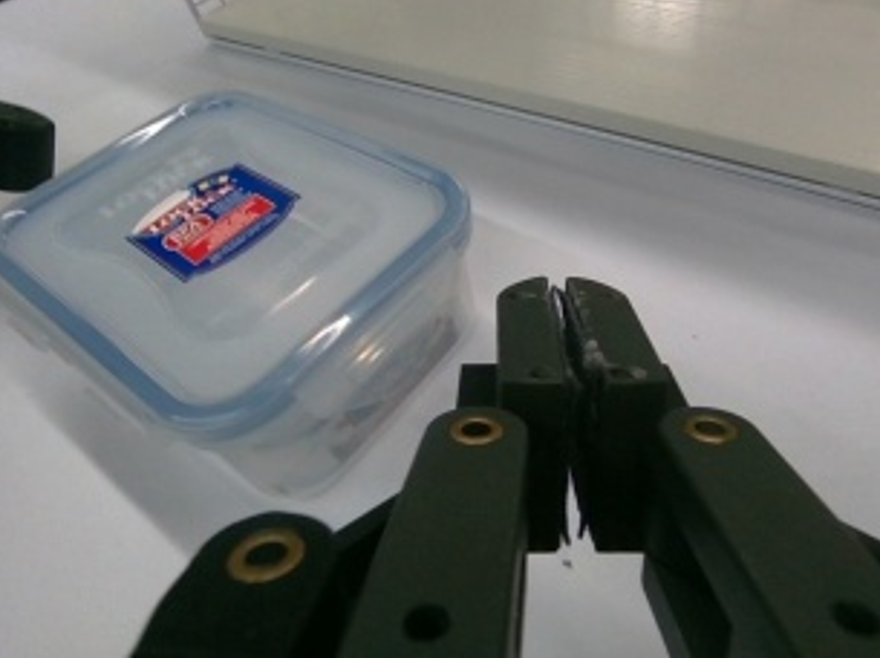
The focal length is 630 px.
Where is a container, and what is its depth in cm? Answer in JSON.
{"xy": [238, 269], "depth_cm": 14.6}
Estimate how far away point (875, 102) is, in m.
0.224
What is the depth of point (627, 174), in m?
0.234
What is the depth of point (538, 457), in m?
0.081
